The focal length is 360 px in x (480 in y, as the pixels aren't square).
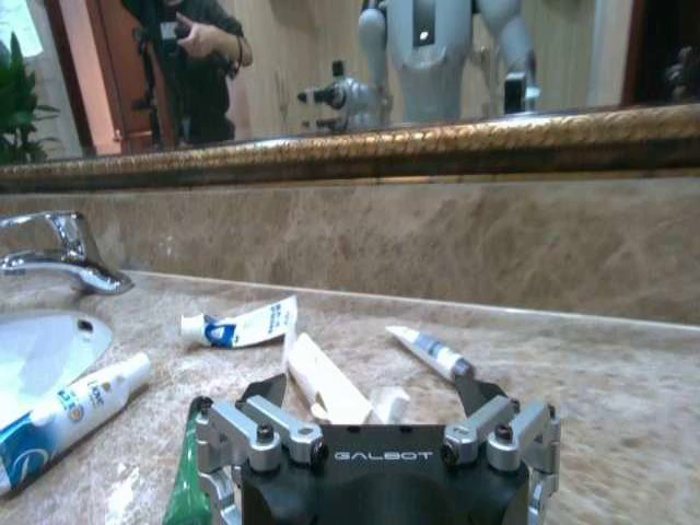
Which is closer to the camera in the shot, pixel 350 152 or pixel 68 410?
pixel 68 410

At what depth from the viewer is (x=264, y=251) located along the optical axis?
0.593 m

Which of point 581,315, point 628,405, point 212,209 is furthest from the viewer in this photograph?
point 212,209

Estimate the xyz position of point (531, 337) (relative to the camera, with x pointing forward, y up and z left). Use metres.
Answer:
(0.408, -0.058, -0.206)

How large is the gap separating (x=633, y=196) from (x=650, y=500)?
0.246 m

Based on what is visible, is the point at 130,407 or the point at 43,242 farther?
the point at 43,242

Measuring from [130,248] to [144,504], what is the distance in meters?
0.556

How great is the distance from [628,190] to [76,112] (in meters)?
1.973

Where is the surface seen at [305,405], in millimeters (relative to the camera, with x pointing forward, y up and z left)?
(357, -101, 47)

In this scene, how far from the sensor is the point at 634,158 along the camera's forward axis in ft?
1.213

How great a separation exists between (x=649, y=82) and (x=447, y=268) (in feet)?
4.078

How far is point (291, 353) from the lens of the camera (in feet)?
1.235

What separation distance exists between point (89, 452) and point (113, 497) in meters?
0.069

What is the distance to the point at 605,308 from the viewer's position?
0.416 meters

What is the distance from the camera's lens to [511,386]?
0.345 metres

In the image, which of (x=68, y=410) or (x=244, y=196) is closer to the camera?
(x=68, y=410)

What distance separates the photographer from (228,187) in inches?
23.34

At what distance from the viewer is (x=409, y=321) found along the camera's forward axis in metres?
0.468

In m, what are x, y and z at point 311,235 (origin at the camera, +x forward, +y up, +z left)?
(0.550, 0.041, 0.065)

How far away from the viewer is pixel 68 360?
0.486 m

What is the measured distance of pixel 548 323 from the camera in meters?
0.425

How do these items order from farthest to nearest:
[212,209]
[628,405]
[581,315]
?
[212,209]
[581,315]
[628,405]

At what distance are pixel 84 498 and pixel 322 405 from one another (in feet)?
0.674
